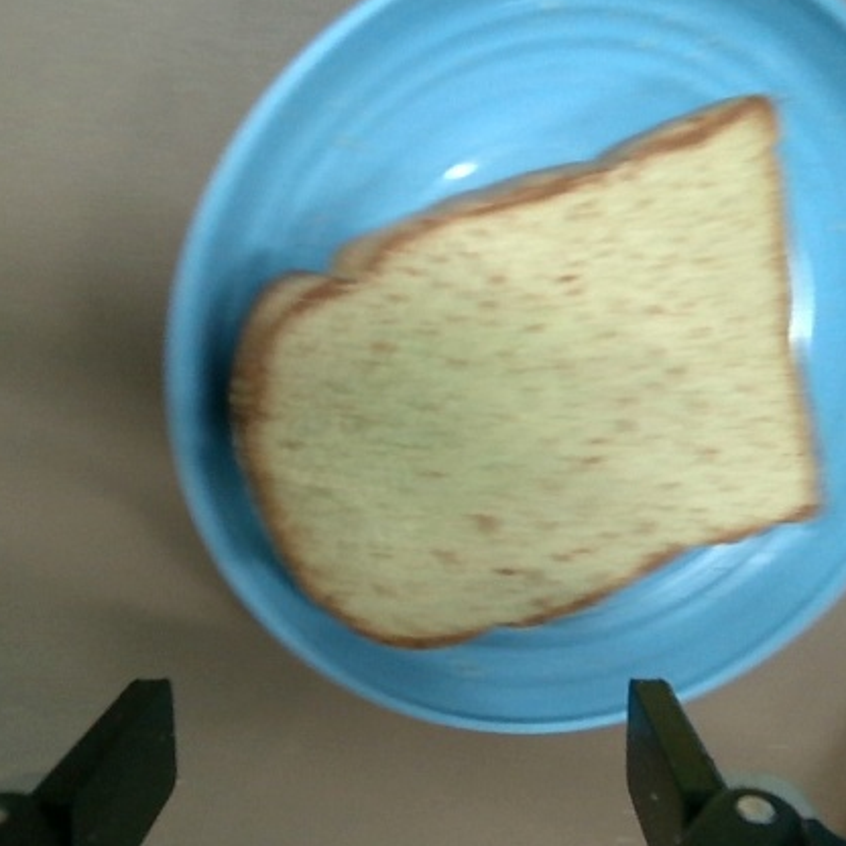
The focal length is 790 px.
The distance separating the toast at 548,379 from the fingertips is 7.6 centimetres.
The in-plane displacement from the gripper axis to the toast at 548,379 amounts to 3.2 centimetres right and 6.5 centimetres up.
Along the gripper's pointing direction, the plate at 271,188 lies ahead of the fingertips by 1.5 centimetres.
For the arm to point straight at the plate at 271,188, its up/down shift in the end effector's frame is 10.7 centimetres up.
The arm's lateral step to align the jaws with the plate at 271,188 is 2.9 centimetres left.
